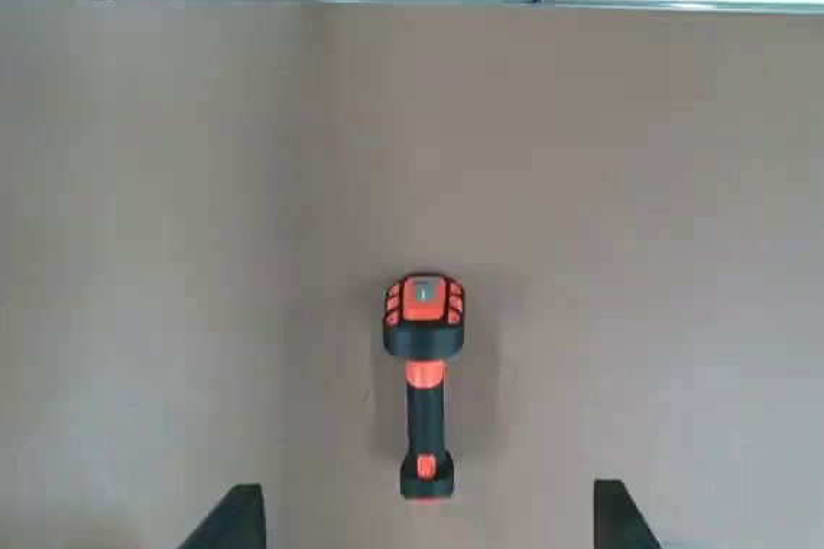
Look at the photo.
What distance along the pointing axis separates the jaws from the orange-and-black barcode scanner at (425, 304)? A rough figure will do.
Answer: approx. 13 inches
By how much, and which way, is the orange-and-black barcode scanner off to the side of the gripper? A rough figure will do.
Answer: 1 inch left
